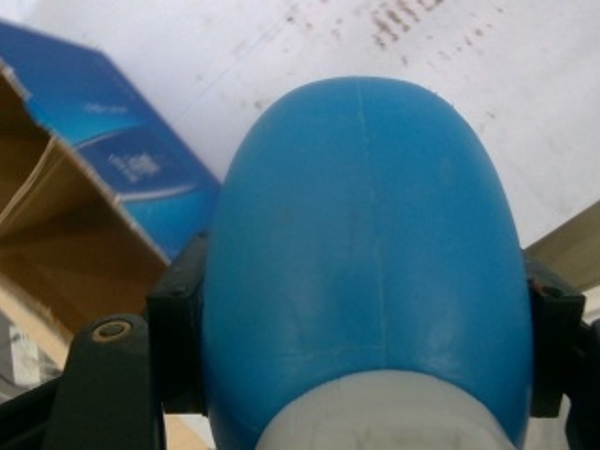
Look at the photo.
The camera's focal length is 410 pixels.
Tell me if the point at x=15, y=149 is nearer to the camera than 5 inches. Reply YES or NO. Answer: NO.
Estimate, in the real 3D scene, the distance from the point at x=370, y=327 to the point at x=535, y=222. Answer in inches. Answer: 14.7 inches.
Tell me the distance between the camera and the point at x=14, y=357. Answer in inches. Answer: 50.3 inches.
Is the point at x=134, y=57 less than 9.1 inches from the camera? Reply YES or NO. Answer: NO.
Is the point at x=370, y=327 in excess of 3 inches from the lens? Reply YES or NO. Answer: NO.
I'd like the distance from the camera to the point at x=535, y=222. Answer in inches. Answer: 14.6 inches.
